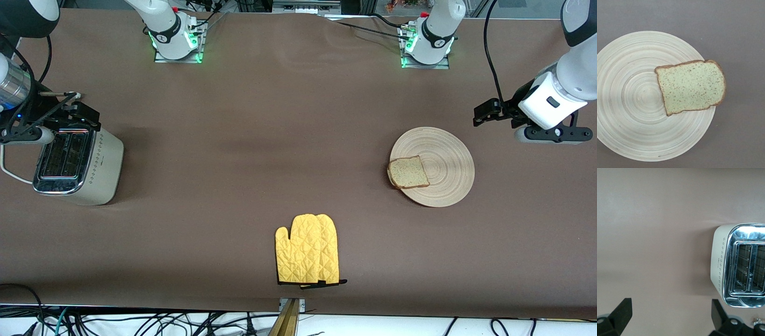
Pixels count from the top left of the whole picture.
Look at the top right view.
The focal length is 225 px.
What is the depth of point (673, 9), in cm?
49.2
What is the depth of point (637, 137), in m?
0.538
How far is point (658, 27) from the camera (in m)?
0.501
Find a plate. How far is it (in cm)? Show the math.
Position in the image: (620, 100)
Edges: (630, 33), (662, 160)
Size in pixels = √((662 − 630)² + (160 − 33)²) = 131 px
Real size ≈ 29.8 cm
Distance from the camera = focal length × real size / size in pixels = 225 × 29.8 / 131 = 51.2 cm
